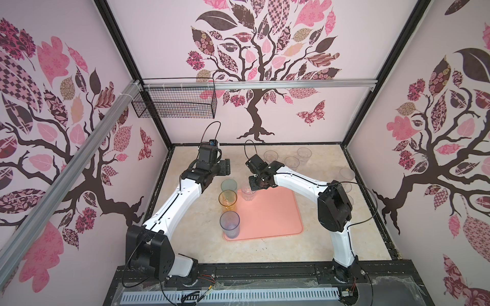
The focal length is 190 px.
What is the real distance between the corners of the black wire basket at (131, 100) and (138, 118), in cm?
8.2
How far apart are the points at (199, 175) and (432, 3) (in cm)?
104.9
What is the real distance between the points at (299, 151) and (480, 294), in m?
0.812
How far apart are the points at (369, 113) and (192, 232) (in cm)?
113.7
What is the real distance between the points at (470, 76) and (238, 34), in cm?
80.3
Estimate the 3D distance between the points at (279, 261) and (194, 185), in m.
0.530
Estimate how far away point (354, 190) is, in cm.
100.9
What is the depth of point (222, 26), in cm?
75.7
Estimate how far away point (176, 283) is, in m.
0.735
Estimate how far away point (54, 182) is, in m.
0.523
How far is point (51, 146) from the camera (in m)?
0.527
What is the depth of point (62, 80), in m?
0.556
